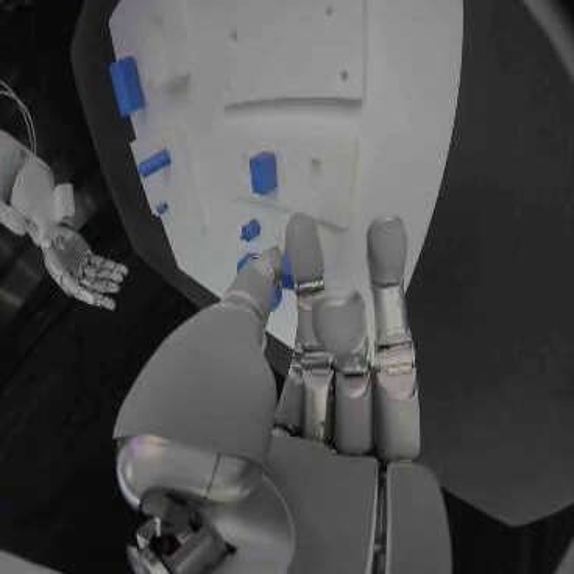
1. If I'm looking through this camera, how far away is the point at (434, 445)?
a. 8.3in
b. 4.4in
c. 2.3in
a
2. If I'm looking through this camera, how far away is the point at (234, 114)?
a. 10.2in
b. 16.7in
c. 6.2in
c
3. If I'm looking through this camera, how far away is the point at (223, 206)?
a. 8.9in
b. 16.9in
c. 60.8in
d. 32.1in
a
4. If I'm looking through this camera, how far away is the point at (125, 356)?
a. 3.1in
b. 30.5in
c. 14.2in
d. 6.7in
b
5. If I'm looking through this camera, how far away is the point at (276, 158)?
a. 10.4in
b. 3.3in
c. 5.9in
c
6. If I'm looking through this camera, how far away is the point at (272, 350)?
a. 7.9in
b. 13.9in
b
